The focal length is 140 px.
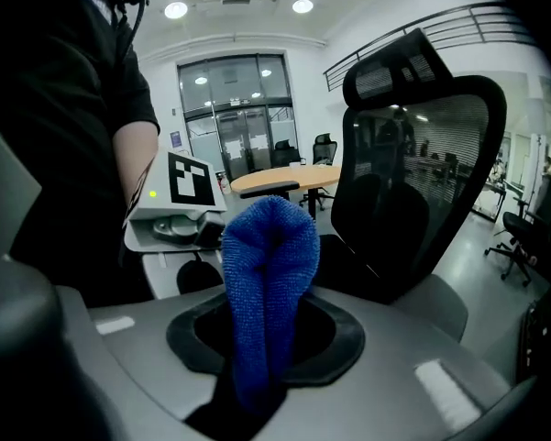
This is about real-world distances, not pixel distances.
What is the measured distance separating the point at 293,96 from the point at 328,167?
163.86 inches

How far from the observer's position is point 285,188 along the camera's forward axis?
0.534 metres

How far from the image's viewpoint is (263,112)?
3.702m

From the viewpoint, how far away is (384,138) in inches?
11.86

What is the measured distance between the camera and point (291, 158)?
2316 millimetres

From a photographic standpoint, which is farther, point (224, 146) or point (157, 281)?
point (224, 146)

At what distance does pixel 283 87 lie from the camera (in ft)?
11.451

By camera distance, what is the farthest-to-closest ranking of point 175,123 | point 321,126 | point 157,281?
point 321,126
point 175,123
point 157,281

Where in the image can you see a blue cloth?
(269,273)

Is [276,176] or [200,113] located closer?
[276,176]

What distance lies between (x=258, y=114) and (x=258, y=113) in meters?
0.042

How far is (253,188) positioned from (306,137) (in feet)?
15.138

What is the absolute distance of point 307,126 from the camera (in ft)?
13.076

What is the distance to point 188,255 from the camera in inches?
4.73

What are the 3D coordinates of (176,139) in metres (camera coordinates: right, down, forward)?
(-2.869, -2.322, 3.069)

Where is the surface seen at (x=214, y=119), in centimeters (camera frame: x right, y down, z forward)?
(-186.8, -308.4, 337.9)

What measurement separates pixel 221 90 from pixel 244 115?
3.810 feet

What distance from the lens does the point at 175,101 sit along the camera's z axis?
102.16 inches
